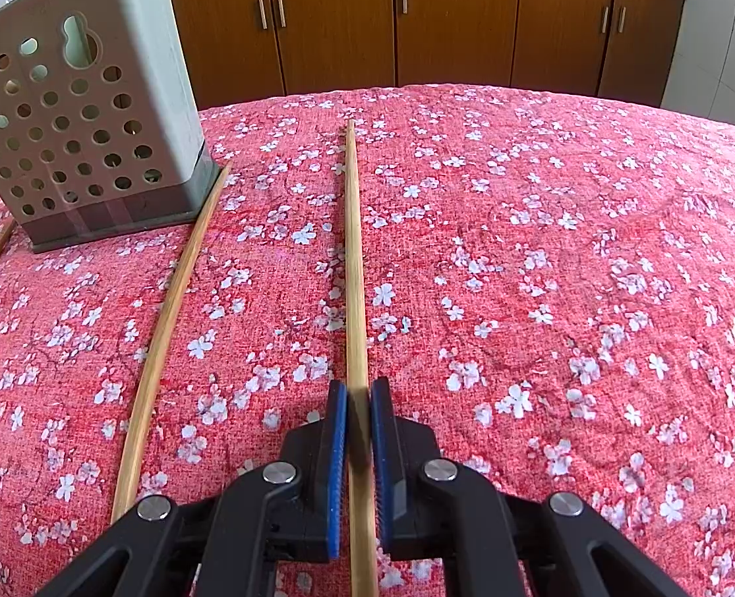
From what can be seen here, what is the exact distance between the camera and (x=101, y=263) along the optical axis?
17.2 cm

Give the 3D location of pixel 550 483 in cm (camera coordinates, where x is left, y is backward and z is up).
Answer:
(-5.4, -10.3, -5.5)

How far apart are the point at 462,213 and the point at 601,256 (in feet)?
0.23

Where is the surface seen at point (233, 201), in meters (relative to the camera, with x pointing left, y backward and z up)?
(0.069, -0.197, 0.050)

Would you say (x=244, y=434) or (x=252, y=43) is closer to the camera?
(x=244, y=434)

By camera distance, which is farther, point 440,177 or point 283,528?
point 440,177

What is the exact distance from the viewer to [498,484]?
0.348ft

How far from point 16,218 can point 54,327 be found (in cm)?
8.7

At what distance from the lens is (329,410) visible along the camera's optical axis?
3.99 inches

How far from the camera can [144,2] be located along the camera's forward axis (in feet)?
0.36

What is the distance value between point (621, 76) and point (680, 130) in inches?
51.61

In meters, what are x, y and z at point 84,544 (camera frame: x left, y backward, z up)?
(0.092, -0.090, -0.081)

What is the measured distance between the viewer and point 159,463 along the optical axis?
0.367 ft

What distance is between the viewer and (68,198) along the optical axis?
16.6 centimetres

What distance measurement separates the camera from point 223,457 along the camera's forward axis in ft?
0.38

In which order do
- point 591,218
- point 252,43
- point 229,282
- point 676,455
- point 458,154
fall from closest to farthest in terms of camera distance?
point 676,455 < point 229,282 < point 591,218 < point 458,154 < point 252,43

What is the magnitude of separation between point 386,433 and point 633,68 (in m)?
1.71

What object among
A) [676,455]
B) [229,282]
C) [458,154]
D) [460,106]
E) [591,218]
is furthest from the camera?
[460,106]

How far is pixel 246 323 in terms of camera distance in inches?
5.81

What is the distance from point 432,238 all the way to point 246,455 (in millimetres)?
115

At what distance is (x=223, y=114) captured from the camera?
0.881ft

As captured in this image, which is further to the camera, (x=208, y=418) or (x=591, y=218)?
(x=591, y=218)

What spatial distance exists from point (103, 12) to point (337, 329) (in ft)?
0.51
